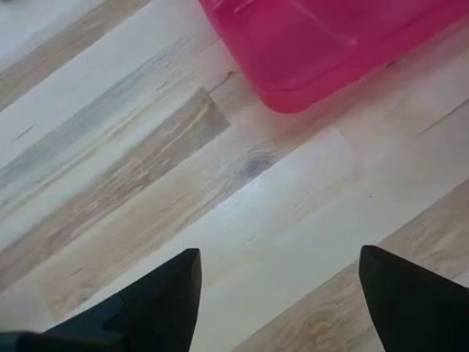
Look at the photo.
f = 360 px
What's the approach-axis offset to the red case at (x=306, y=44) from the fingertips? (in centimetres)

19.6

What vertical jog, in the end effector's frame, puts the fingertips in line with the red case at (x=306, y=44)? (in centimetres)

up: 7.5

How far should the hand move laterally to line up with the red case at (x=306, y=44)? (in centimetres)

right: 3.5

